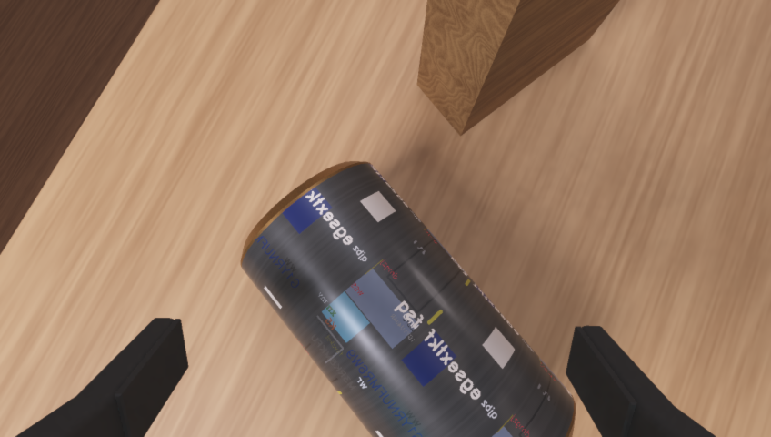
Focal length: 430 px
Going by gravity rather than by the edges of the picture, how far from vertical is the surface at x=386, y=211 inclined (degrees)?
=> 47
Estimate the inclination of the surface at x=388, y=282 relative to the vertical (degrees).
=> 79
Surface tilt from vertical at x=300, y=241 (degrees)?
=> 80
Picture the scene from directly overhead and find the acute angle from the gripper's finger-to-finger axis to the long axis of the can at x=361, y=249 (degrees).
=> 49
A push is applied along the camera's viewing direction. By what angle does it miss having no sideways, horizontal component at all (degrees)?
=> 10
